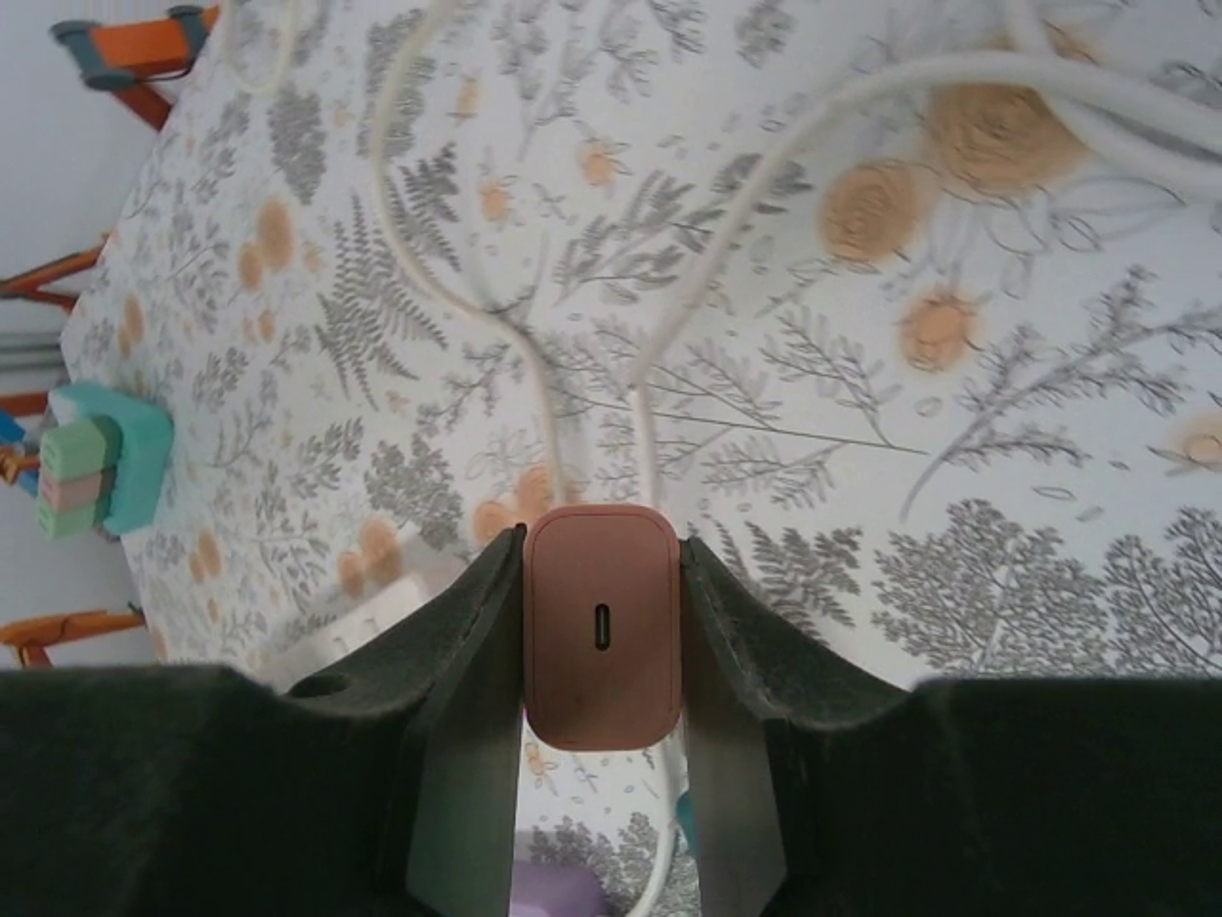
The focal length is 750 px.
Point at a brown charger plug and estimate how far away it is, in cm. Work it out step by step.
Position in the image: (604, 679)
Edge pixels: (602, 505), (602, 749)
Span in the image = 749 − 505 = 244 px
True span ≈ 4.0 cm
Depth = focal length × true span ÷ span in the image = 750 × 4.0 ÷ 244 = 12.3 cm
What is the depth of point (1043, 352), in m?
0.190
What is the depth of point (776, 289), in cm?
23.6
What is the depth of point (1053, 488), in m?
0.195
